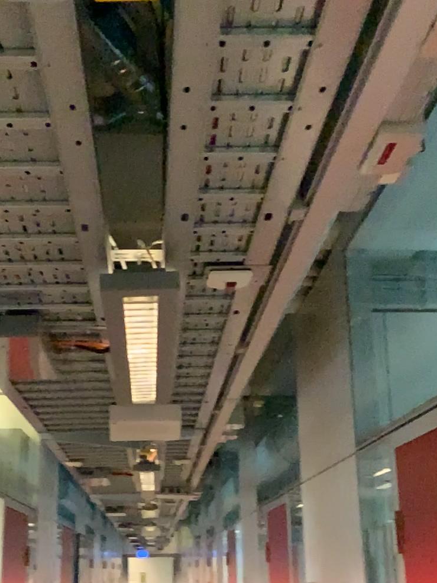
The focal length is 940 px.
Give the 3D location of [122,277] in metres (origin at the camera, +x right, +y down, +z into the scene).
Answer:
(-0.19, -0.03, 1.82)

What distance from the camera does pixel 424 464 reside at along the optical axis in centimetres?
259

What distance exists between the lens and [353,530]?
352cm

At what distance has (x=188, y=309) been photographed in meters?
2.20

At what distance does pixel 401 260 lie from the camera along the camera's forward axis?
158 inches

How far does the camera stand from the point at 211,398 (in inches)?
124

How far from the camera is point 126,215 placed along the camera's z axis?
11.8 feet

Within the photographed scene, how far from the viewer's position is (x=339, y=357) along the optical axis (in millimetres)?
3613

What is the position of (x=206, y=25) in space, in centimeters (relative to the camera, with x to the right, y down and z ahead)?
(-1, -29, 104)

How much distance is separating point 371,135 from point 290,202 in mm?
263

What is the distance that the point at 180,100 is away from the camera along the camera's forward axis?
121 cm

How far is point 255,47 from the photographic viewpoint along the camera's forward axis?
1100 millimetres

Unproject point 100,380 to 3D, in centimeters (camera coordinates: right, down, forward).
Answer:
(-36, 27, 290)
